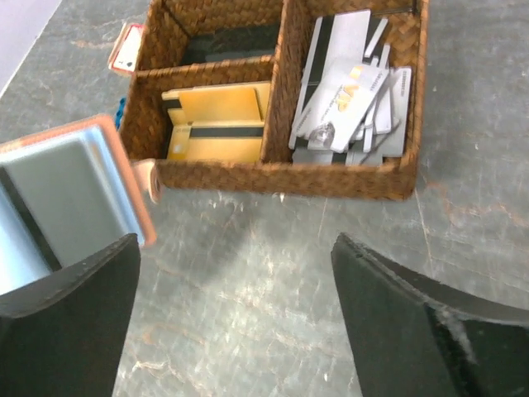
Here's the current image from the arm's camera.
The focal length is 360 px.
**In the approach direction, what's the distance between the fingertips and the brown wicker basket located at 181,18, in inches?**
Around 12.9 inches

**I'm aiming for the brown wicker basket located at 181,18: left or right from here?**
Left

